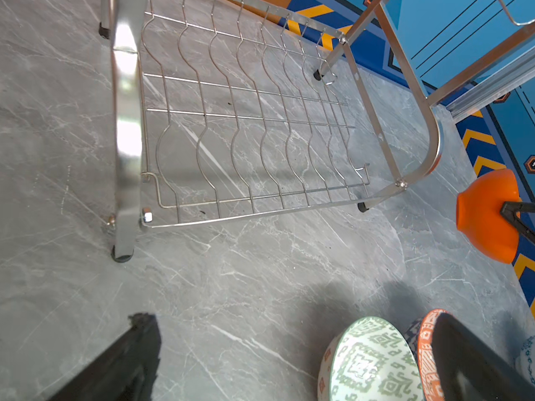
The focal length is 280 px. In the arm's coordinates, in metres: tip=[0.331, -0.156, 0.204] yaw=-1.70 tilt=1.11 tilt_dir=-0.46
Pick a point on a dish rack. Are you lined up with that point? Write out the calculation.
Dish rack: at (242, 98)
Where the gripper would land if lowered vertically: (165, 346)
Gap right in the image ≈ 0.037 m
Gap up in the image ≈ 0.272 m
Image right, in the arm's axes = (cos(yaw), sin(yaw)) = (cos(-1.70), sin(-1.70)) = (-0.129, -0.992)
Image up, in the arm's axes = (-sin(yaw), cos(yaw)) = (0.992, -0.129)
Move = gap right × image right + gap up × image up = 0.037 × (-0.129, -0.992) + 0.272 × (0.992, -0.129) = (0.265, -0.072) m
Goal = tip + move = (0.331, -0.156) + (0.265, -0.072) = (0.596, -0.228) m
Distance to move = √(0.265² + (-0.072)²) = 0.275 m
Lined up (within 0.02 m)? 0.275 ≥ 0.02, so no
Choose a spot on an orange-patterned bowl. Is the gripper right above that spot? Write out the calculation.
Orange-patterned bowl: at (419, 334)
Where the gripper would land if lowered vertically: (165, 346)
Gap right in the image ≈ 0.251 m
Gap up in the image ≈ 0.009 m
Image right, in the arm's axes = (cos(yaw), sin(yaw)) = (cos(-1.70), sin(-1.70)) = (-0.129, -0.992)
Image up, in the arm's axes = (-sin(yaw), cos(yaw)) = (0.992, -0.129)
Move = gap right × image right + gap up × image up = 0.251 × (-0.129, -0.992) + 0.009 × (0.992, -0.129) = (-0.023, -0.250) m
Goal = tip + move = (0.331, -0.156) + (-0.023, -0.250) = (0.308, -0.406) m
Distance to move = √((-0.023)² + (-0.250)²) = 0.251 m
Lined up (within 0.02 m)? 0.251 ≥ 0.02, so no
